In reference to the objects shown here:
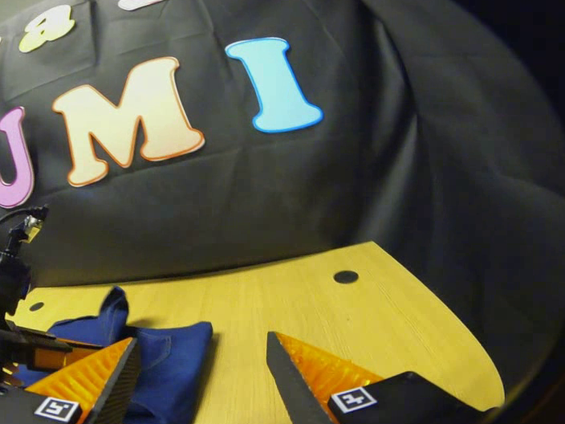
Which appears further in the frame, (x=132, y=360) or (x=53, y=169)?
(x=53, y=169)

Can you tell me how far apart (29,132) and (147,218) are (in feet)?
1.561

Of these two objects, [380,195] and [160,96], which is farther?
[380,195]

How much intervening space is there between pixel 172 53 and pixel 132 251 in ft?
2.016

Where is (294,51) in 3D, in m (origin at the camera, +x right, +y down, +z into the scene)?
(0.072, -0.452, 0.534)

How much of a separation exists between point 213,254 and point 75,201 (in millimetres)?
409

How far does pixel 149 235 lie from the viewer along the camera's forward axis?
0.583 m

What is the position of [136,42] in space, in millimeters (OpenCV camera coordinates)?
(-324, -530, 455)

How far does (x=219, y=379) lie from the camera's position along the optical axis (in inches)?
11.74

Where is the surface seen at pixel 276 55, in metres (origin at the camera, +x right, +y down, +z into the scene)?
(0.023, -0.435, 0.530)

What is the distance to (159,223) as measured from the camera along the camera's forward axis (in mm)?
580

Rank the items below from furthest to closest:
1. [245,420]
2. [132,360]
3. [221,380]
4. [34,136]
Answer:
[34,136]
[221,380]
[245,420]
[132,360]

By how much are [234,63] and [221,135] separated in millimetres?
217

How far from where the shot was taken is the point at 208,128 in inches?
21.64

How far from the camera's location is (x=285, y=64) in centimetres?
53.8

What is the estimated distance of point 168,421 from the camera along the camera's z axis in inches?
7.31

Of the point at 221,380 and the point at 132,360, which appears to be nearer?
the point at 132,360

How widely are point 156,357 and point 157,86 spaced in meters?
0.658

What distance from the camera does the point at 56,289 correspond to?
571mm

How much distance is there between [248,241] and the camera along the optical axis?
0.636 meters

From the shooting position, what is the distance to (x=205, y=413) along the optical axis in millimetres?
232

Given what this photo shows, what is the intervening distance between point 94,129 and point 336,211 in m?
0.657

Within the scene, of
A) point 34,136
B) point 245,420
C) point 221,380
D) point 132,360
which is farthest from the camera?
point 34,136
